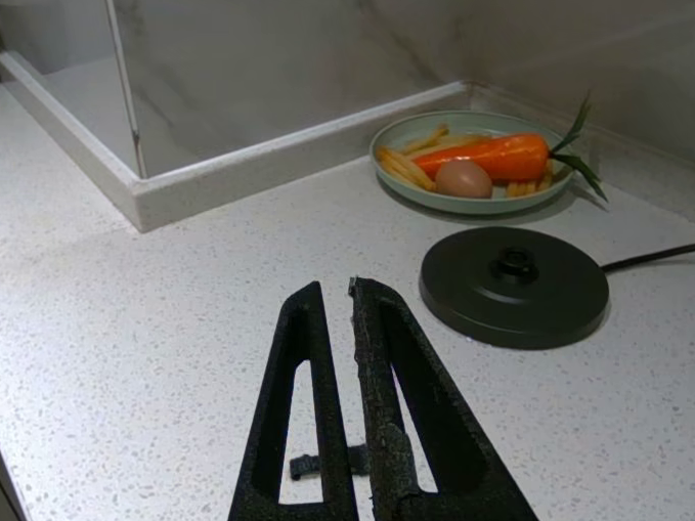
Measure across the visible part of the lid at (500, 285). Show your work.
Physical size: about 13.7 cm
Endpoints: (421, 276), (608, 299)
Apparent size = sqrt((608 - 421)^2 + (299 - 276)^2) = 188 px
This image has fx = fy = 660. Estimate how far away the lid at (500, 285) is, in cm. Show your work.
Distance = focal length * physical size / apparent size = 660 * 13.7 / 188 = 48.1 cm
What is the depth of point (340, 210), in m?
0.63
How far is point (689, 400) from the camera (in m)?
0.42
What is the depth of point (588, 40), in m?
0.63
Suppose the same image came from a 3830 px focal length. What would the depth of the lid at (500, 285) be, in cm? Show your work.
Distance = focal length * physical size / apparent size = 3830 * 13.7 / 188 = 279.1 cm
